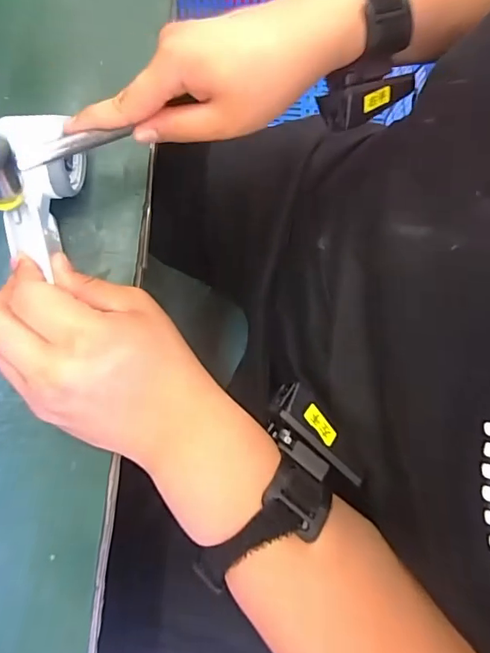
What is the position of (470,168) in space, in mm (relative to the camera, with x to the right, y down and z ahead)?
(122, -88, 255)

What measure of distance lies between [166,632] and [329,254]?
344 mm

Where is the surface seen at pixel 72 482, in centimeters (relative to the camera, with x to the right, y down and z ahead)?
(-11.1, 9.2, 33.1)

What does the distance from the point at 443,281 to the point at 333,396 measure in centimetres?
11.7

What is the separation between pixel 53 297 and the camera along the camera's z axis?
260 mm

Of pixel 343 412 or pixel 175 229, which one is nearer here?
pixel 343 412

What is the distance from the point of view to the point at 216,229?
0.57 m

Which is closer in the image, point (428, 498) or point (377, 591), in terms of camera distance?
point (428, 498)

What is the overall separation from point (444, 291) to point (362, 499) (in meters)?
0.14

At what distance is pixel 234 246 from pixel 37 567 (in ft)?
1.20

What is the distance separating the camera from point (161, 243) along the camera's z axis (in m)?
0.58

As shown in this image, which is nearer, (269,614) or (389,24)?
(389,24)

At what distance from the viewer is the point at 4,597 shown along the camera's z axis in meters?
0.32

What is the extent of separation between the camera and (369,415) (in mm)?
332

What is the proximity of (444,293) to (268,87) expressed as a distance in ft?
0.50

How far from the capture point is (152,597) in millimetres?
458

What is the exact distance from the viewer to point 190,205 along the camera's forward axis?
1.834 feet

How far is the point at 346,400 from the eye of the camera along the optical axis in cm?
34.5

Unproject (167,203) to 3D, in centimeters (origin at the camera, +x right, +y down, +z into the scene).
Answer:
(-9.4, -15.4, 55.7)

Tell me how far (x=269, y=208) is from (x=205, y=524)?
355 mm

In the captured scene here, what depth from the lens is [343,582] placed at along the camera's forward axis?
316 mm

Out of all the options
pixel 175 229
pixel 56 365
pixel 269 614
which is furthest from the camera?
pixel 175 229

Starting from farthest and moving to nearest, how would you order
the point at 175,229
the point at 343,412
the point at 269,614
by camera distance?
the point at 175,229
the point at 343,412
the point at 269,614
